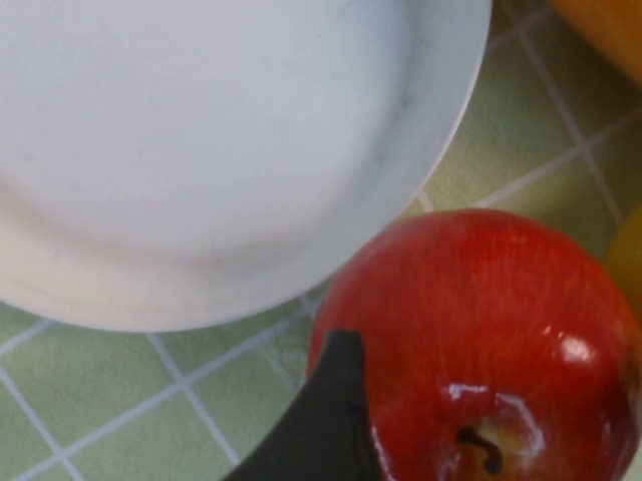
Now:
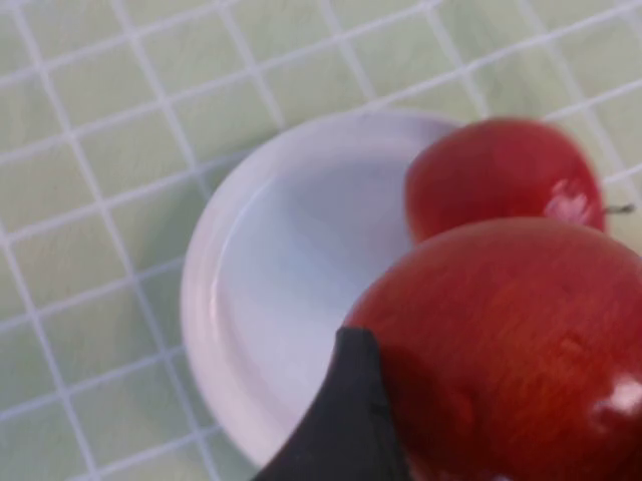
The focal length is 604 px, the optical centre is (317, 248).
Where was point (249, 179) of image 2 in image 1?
out of view
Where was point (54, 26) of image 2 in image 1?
out of view
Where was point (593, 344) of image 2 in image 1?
moved
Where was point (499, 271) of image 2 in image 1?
moved
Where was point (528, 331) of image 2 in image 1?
moved
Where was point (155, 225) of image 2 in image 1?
out of view
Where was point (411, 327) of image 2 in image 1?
moved
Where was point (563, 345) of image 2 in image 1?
moved
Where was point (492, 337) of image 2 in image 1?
moved
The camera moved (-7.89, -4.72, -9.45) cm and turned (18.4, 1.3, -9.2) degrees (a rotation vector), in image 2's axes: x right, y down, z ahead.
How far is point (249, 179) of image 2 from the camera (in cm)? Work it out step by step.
In image 1: out of view, so can't triangulate
Depth by eye ≈ 28.4 cm
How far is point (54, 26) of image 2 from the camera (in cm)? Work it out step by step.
In image 1: out of view, so can't triangulate
Depth by eye ≈ 31.5 cm
